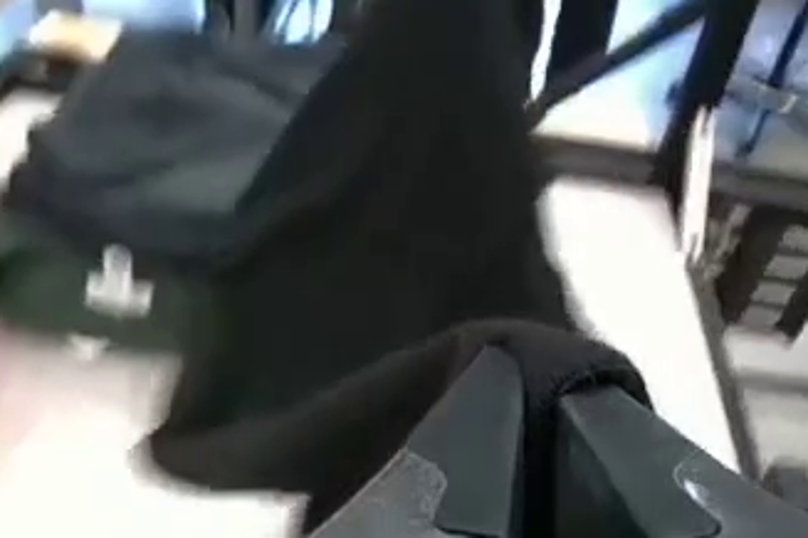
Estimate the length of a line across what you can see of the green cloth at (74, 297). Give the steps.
Physical size ≈ 6.6 cm
Opposite edges: (60, 335), (90, 255)
Apparent size = √((90 − 60)² + (335 − 255)²) = 85 px
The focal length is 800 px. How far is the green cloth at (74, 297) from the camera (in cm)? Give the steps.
Distance from the camera = focal length × physical size ÷ apparent size = 800 × 6.6 ÷ 85 = 62.1 cm
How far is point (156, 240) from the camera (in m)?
0.570
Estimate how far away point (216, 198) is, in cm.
57.8
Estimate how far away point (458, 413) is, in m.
0.084
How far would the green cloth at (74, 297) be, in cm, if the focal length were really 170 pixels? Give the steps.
Distance from the camera = focal length × physical size ÷ apparent size = 170 × 6.6 ÷ 85 = 13.2 cm
